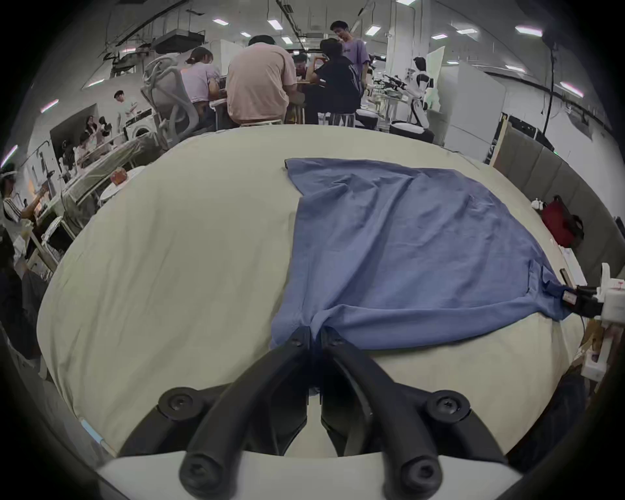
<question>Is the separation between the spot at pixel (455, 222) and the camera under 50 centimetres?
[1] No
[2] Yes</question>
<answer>2</answer>
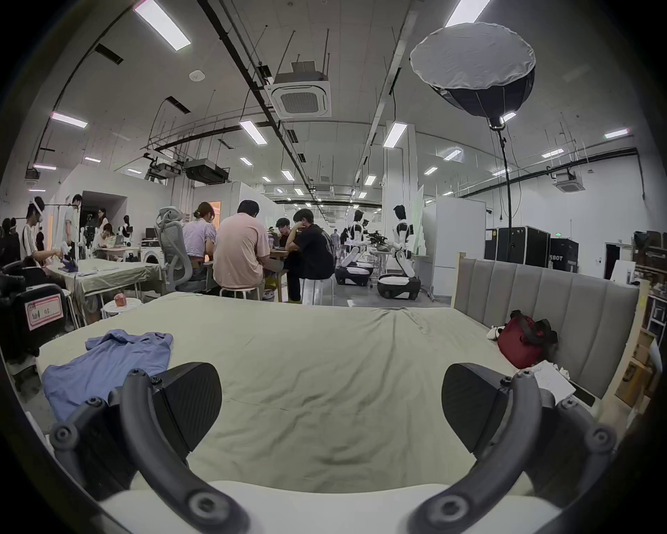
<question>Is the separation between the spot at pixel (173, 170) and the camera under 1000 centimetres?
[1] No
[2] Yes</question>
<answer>2</answer>
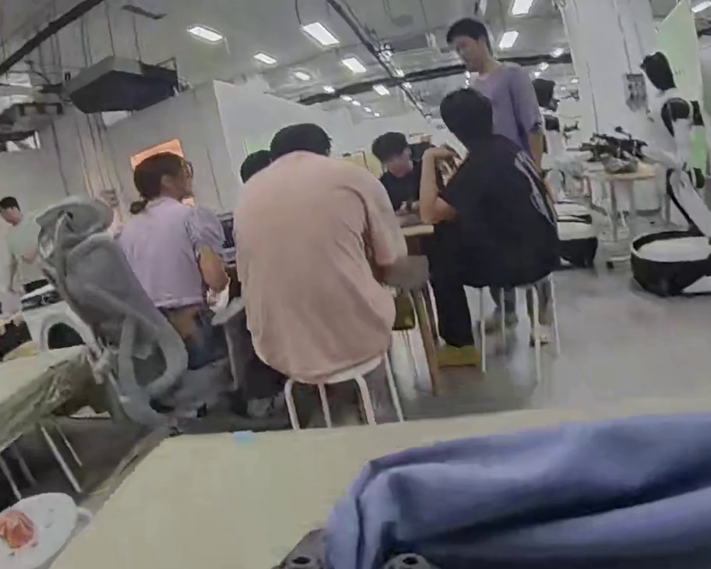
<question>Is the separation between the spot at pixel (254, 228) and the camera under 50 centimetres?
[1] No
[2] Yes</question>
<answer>1</answer>
